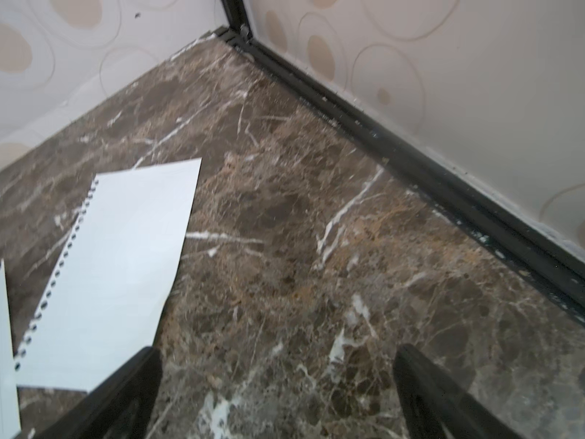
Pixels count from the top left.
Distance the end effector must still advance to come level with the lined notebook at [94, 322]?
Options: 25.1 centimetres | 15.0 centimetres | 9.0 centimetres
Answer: 9.0 centimetres
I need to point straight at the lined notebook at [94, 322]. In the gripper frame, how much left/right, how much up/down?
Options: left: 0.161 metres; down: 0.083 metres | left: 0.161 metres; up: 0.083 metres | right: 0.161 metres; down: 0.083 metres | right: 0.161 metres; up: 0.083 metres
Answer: left: 0.161 metres; down: 0.083 metres
